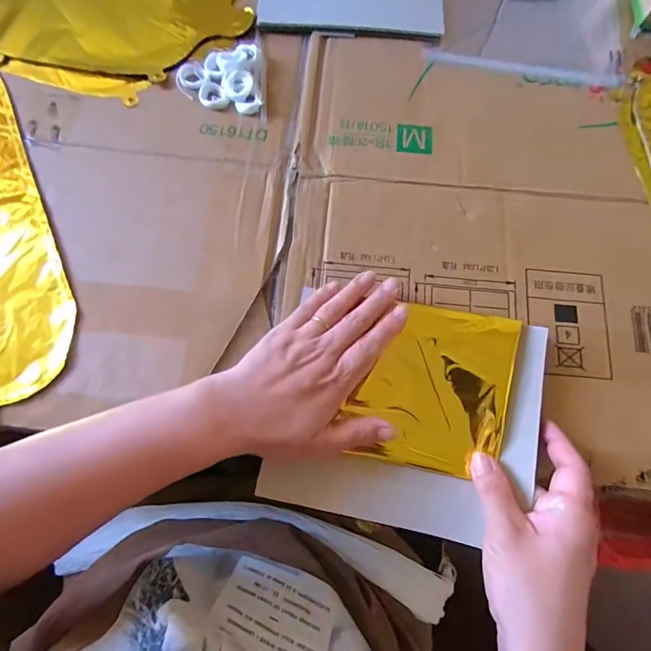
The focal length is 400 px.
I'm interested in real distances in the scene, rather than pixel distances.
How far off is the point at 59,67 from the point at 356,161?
326mm

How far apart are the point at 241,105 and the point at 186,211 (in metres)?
0.13

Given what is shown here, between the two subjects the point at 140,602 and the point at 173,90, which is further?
the point at 173,90

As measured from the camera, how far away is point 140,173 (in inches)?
14.39

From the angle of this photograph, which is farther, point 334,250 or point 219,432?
point 334,250

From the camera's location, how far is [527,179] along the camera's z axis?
36.9 cm

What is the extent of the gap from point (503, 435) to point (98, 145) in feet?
1.44

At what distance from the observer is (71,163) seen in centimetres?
36.9

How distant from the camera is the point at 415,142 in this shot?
381 mm

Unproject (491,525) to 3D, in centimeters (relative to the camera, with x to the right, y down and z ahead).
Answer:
(10.6, 12.8, 25.7)

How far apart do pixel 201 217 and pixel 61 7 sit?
314 millimetres

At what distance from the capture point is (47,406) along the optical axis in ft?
1.00

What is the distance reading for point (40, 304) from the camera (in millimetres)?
322

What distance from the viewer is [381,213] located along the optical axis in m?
0.36

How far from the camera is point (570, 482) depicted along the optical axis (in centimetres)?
26.2

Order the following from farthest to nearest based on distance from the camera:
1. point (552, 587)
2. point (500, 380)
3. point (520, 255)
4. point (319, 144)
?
point (319, 144) > point (520, 255) > point (500, 380) > point (552, 587)

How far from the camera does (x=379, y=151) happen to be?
1.240 ft

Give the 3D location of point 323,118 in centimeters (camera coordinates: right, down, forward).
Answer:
(-0.2, -20.1, 38.9)

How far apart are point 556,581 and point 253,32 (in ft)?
1.76

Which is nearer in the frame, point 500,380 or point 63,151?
point 500,380

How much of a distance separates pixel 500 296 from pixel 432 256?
6.5 centimetres

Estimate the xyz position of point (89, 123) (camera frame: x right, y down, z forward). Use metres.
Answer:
(-0.231, -0.197, 0.391)

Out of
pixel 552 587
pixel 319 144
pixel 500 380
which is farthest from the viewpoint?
pixel 319 144
